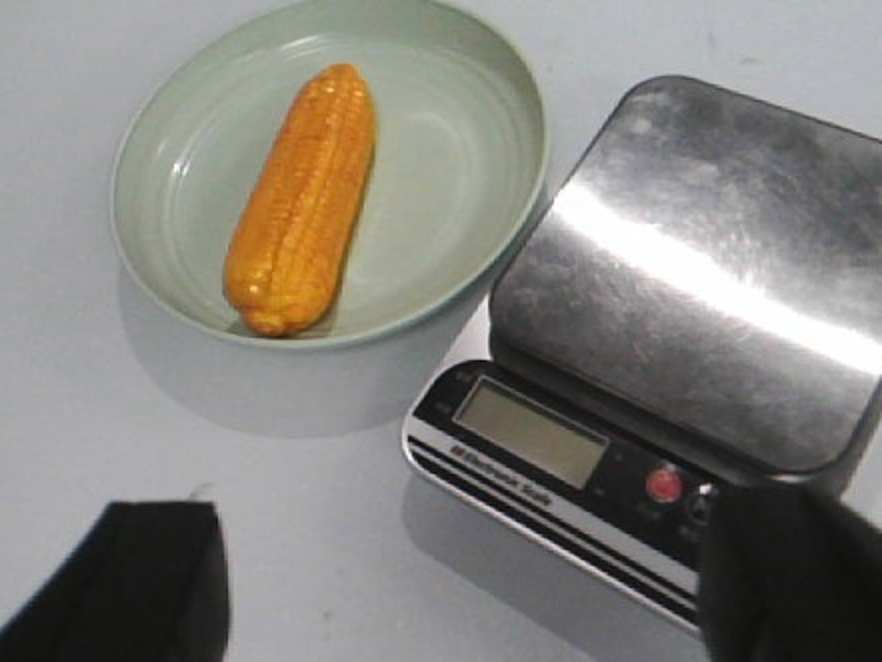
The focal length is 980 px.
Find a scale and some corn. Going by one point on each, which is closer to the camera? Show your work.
Scale: at (701, 325), depth ~ 34.8 cm
Corn: at (289, 245), depth ~ 38.9 cm
Comparison: 34.8 < 38.9
Closer: scale
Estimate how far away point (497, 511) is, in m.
0.340
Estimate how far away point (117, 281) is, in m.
0.452
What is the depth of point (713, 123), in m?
0.393
